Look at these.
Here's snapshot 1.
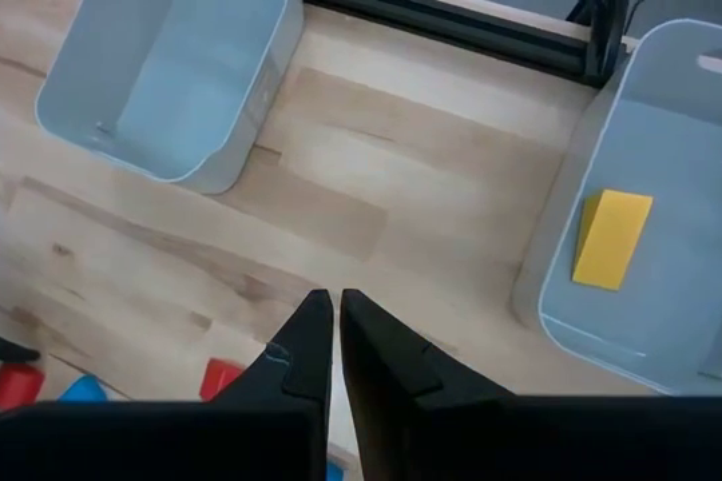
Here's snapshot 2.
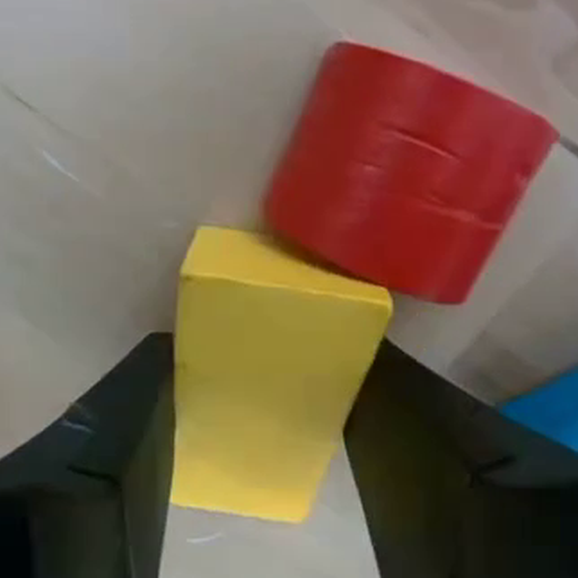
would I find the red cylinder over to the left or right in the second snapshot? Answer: right
